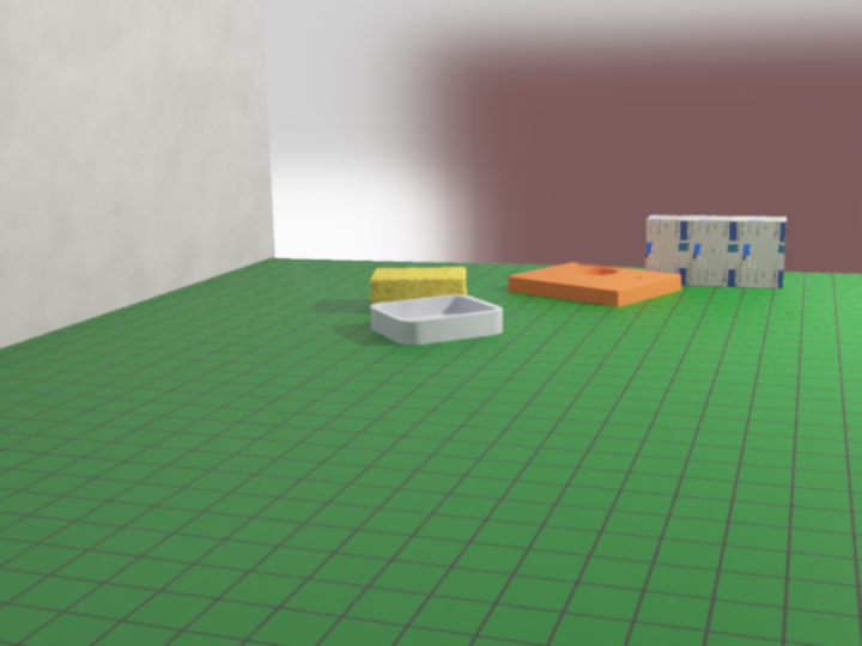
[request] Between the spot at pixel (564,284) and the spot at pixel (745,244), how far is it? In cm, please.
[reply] 22.9 centimeters
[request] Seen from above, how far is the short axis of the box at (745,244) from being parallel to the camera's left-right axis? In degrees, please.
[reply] 72 deg
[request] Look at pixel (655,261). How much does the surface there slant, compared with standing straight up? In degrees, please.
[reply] 0 deg
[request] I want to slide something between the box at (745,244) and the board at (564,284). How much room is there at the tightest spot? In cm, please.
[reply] 0.5 centimeters
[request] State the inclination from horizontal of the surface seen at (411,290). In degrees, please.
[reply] 90 deg
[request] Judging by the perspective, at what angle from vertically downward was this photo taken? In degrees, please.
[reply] 78 deg
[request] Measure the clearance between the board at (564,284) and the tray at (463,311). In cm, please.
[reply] 14.6 centimeters
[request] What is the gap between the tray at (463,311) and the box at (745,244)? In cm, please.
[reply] 28.4 centimeters
